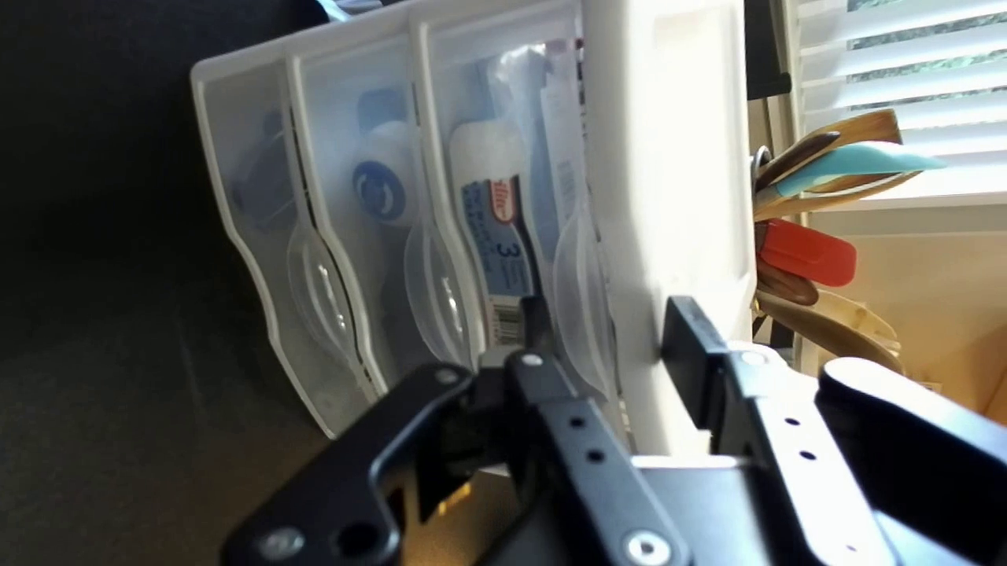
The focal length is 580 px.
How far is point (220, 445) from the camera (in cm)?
23.5
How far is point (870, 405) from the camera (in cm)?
11.2
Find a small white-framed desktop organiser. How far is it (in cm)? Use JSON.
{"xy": [477, 154], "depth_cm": 16.6}
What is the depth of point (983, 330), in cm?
151.5
